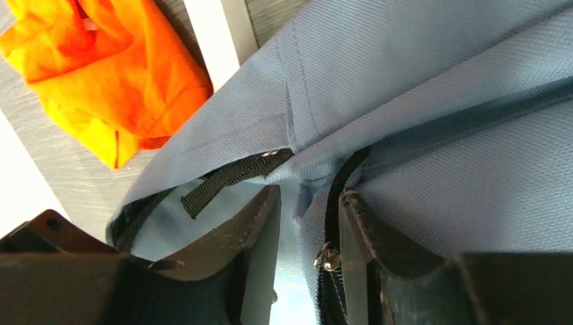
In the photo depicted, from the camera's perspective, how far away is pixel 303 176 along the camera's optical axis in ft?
0.542

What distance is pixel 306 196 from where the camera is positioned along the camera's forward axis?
0.563 ft

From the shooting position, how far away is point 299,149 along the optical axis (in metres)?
0.162

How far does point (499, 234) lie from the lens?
11.1cm

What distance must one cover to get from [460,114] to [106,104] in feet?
0.770

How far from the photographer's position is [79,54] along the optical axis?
0.943ft

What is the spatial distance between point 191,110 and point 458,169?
0.558 feet

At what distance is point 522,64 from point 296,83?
0.090m

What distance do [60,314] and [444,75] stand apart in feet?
0.388

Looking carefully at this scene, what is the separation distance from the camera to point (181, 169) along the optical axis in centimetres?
19.8

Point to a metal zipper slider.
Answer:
(326, 260)

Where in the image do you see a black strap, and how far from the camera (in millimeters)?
(229, 179), 185 millimeters

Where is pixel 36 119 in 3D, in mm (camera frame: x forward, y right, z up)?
(508, -321, 57)

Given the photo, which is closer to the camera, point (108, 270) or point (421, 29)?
point (108, 270)

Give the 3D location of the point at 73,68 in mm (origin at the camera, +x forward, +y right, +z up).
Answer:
(287, -156, 70)

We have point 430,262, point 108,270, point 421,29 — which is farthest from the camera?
point 421,29

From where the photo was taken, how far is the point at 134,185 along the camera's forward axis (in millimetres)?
220

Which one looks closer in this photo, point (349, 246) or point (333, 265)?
point (349, 246)

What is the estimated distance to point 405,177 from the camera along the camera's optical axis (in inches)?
5.19
